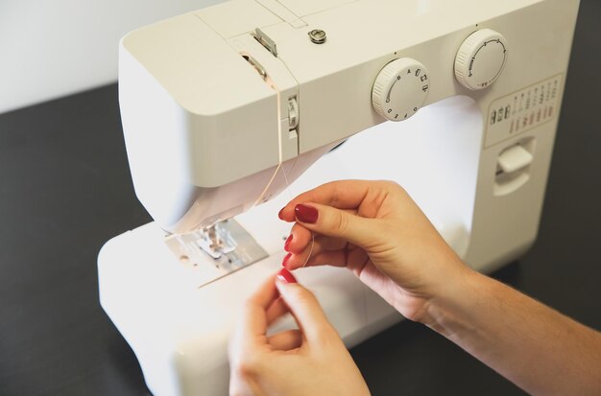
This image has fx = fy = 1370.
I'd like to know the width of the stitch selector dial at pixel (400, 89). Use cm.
About 4.6 centimetres.

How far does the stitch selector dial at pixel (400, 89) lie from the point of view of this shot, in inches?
Estimated at 38.1 inches.

